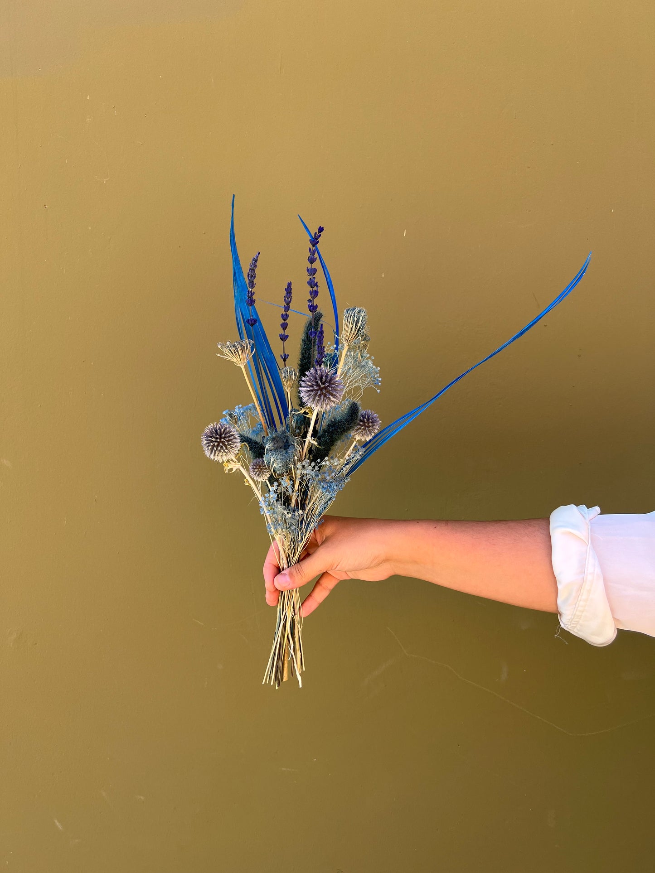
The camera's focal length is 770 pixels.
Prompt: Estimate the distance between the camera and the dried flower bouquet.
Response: 74.5 cm.

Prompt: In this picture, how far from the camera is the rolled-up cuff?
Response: 71.5 cm.

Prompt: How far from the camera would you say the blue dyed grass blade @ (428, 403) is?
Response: 74.5 cm.

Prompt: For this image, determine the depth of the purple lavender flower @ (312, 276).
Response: 70.1 cm.

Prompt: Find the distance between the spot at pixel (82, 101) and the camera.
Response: 92.6 cm.

